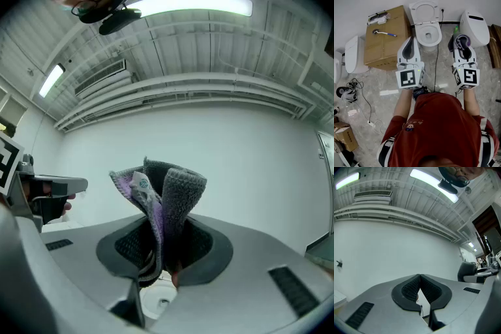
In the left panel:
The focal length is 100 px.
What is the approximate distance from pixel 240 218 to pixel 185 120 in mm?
1417

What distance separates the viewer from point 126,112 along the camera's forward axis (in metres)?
1.592

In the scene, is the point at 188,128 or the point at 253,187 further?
the point at 188,128

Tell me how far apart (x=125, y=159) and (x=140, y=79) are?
4.448ft

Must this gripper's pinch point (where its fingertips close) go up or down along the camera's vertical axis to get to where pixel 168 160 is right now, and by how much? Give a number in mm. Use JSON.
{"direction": "up", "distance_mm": 128}

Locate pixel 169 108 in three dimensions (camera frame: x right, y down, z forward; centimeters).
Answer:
(3.8, -100.4, 151.5)

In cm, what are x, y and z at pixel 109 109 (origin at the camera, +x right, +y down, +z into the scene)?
(-116.4, -115.9, 163.7)

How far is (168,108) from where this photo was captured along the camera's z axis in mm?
1519

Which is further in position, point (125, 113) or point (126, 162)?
point (125, 113)

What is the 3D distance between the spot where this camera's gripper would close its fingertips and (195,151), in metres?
1.149

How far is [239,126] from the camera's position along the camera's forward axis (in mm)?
1130

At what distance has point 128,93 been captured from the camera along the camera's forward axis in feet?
4.363

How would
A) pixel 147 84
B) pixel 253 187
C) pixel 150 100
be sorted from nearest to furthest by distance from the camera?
pixel 253 187 < pixel 147 84 < pixel 150 100

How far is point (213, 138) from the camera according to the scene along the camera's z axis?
3.837 feet

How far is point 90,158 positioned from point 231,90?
254.2cm

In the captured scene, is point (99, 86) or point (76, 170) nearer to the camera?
point (99, 86)

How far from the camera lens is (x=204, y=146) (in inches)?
45.66

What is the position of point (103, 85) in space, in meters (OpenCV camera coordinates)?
(-1.042, -1.346, 1.162)

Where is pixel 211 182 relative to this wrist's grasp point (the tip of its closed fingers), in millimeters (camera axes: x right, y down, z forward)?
(494, 118, 904)

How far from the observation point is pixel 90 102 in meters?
1.328

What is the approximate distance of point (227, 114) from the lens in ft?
4.058

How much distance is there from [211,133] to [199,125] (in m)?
0.225

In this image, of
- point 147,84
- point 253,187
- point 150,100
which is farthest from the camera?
point 150,100

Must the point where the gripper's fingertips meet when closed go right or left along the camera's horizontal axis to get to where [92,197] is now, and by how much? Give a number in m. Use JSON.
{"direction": "left", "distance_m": 1.148}

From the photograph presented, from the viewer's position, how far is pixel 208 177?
1035 millimetres

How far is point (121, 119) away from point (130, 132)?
1.632ft

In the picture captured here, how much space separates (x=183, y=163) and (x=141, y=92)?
124.9 cm
